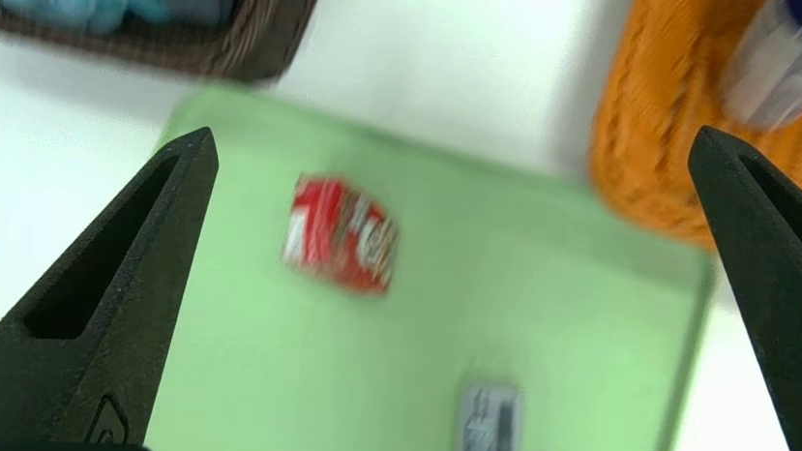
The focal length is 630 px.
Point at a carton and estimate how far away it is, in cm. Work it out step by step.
Position in the image: (338, 233)
Edge pixels: (334, 284), (349, 184)
Size in pixels = sqrt((349 - 334)**2 + (284 - 184)**2) = 101 px
Actual size ~ 5.5 cm
Depth = focal length * actual size / size in pixels = 630 * 5.5 / 101 = 34.3 cm
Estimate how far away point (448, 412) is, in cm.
36.9
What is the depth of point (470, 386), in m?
0.371
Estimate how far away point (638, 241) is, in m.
0.379
